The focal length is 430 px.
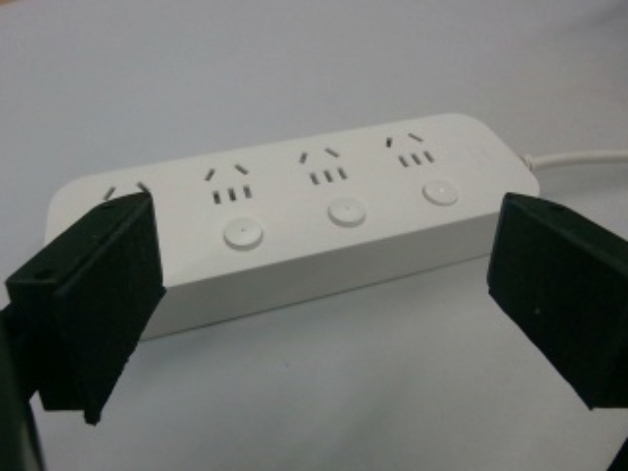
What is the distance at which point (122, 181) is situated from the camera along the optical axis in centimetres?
18.1

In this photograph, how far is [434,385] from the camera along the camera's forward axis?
160 millimetres

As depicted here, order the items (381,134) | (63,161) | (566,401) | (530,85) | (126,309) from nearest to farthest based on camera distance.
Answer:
(126,309) → (566,401) → (381,134) → (63,161) → (530,85)

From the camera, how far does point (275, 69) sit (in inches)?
12.01

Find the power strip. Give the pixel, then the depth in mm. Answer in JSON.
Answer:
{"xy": [303, 210], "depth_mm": 175}

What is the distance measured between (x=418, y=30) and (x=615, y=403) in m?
0.339

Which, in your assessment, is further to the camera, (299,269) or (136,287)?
(299,269)

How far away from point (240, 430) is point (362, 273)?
0.077 m

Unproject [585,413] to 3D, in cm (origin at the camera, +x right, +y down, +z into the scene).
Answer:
(9.7, 6.4, 15.5)

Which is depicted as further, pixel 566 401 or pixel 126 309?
pixel 566 401

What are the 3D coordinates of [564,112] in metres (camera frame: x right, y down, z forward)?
(0.160, -0.079, 0.279)

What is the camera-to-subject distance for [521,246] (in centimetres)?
9.4

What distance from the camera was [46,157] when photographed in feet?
0.775

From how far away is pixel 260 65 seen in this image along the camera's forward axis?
12.16 inches

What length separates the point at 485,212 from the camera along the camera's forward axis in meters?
0.177

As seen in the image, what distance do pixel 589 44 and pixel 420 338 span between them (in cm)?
30.8

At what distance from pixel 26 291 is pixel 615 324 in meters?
0.095

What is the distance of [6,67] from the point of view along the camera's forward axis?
0.301m
